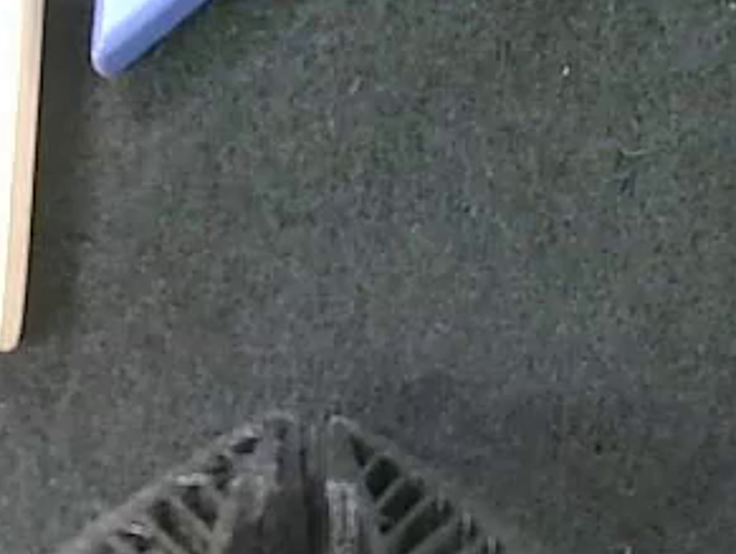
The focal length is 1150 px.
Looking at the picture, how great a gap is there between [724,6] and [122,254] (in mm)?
85

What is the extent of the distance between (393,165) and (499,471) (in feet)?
0.14

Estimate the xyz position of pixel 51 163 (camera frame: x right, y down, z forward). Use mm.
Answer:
(-41, -15, 151)

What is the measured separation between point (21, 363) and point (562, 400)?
2.74 inches

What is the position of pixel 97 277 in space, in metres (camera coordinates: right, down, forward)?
(-0.035, 0.000, 0.150)

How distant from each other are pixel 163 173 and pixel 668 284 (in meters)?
0.07

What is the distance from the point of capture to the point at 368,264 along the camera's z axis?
0.15 meters

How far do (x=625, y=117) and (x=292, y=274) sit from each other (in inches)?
1.89

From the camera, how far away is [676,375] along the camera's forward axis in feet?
0.48

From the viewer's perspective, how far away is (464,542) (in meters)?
0.11

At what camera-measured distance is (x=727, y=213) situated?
0.15m

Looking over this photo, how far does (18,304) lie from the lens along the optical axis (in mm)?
147

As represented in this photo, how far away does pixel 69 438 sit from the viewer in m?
0.15

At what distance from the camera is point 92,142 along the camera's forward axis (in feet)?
0.50

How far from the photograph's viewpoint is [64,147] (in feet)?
0.49

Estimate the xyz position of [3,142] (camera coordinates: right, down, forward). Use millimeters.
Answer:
(-45, -17, 143)

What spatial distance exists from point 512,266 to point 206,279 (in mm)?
40

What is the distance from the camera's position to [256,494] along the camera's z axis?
118 mm
